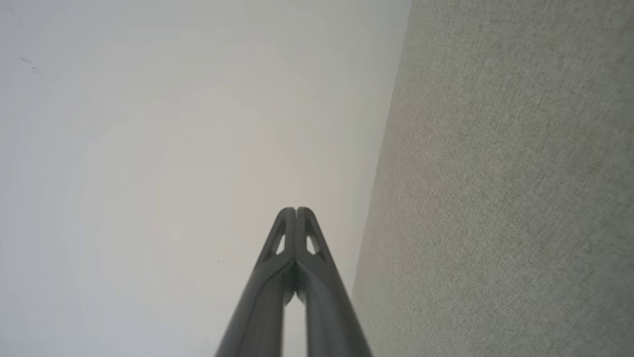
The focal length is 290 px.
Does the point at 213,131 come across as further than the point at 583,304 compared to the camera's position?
Yes

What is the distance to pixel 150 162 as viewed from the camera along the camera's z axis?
52.9 centimetres

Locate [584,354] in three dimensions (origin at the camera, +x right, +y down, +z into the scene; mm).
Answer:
(116, 76, 134)

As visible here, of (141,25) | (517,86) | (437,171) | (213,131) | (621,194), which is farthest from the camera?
(213,131)

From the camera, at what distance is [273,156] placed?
1.846 feet

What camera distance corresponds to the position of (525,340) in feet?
0.543

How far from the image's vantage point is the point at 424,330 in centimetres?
27.4

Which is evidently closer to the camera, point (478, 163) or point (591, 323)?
point (591, 323)

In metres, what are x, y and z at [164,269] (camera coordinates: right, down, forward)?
(-0.340, 0.204, 0.643)

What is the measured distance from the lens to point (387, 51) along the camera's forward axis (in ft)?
1.748

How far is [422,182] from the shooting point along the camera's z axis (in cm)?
27.4

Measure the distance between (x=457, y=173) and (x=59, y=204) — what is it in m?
0.678

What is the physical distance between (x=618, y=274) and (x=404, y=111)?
0.750 feet

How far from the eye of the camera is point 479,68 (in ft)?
0.639

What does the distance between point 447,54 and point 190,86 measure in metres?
0.404

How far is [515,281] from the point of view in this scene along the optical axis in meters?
0.171

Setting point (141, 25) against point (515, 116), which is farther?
point (141, 25)

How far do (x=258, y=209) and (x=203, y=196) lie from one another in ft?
0.372

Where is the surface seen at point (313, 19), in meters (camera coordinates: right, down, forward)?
(-0.006, -0.261, 0.476)

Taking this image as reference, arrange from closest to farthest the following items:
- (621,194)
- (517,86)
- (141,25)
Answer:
(621,194), (517,86), (141,25)

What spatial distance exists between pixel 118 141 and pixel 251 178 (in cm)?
24.9

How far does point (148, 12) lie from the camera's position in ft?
1.347

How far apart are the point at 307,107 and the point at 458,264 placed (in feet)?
1.262
